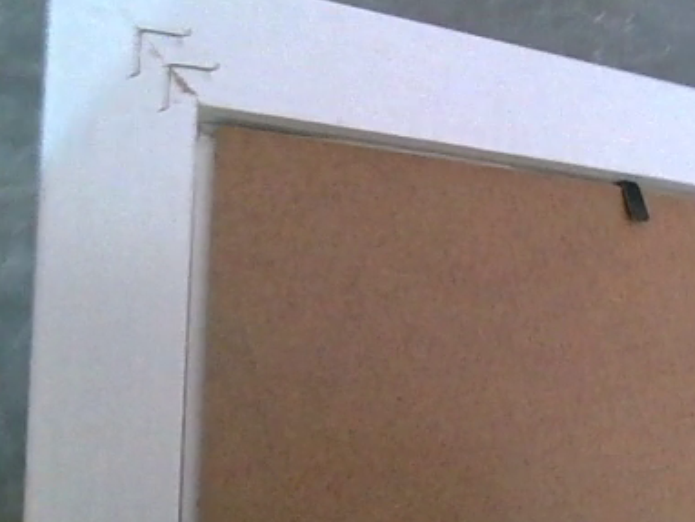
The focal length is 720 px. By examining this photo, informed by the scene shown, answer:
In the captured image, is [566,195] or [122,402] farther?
[566,195]

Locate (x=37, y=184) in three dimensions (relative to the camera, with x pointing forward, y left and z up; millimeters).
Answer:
(114, 47, 11)

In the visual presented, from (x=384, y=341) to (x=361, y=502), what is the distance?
0.088 ft

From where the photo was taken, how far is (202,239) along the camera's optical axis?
11.1cm

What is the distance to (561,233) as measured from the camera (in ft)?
0.430

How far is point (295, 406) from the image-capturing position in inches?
4.43

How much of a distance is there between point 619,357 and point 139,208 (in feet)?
0.294

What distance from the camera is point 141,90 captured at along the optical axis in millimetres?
108

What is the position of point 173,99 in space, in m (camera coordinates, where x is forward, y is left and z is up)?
(0.110, 0.025, 0.023)

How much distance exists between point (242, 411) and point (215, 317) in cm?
1.5

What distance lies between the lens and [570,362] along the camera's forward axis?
0.129 m

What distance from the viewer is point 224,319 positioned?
0.111 metres

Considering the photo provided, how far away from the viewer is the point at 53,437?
9.7 cm

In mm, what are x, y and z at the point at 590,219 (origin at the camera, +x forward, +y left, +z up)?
(133, -46, 8)

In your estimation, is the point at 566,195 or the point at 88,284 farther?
the point at 566,195

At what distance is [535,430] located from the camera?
0.411 feet

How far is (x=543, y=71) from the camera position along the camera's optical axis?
0.433 feet

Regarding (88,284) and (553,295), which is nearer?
(88,284)

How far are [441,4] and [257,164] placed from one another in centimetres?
5.3

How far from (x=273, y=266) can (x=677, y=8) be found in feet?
0.377

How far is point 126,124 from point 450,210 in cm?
5.3
